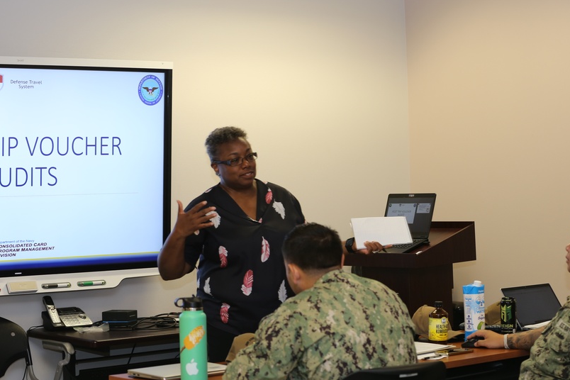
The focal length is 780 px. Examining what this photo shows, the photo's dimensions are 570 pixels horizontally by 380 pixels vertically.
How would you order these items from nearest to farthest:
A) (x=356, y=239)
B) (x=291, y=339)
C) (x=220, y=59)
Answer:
(x=291, y=339)
(x=356, y=239)
(x=220, y=59)

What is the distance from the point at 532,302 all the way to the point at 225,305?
1.45 meters

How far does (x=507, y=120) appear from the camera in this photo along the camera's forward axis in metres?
4.73

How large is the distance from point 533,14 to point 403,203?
1459mm

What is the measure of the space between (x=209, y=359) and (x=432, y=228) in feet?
5.74

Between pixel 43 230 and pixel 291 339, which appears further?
pixel 43 230

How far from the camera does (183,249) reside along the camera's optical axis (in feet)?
10.5

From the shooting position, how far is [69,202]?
4102 millimetres

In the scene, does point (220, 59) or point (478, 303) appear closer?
point (478, 303)

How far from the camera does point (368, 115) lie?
531 centimetres

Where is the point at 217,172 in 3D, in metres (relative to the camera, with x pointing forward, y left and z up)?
(3.30, 0.29, 0.07)

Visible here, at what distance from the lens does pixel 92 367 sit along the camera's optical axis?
4.30 m

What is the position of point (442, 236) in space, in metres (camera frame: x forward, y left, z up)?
(4.15, -0.84, -0.25)

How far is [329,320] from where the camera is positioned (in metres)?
2.21

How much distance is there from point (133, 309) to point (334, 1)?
7.86ft

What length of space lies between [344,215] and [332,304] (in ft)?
9.76

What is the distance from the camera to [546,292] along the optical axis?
12.1ft

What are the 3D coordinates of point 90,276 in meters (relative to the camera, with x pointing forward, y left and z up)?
(4.16, 1.03, -0.46)

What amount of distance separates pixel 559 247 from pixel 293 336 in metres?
2.72

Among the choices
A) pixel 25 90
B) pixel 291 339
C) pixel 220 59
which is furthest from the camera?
pixel 220 59

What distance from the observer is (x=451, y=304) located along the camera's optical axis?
3844mm

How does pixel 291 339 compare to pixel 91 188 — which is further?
pixel 91 188

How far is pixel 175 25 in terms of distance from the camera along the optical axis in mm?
4674
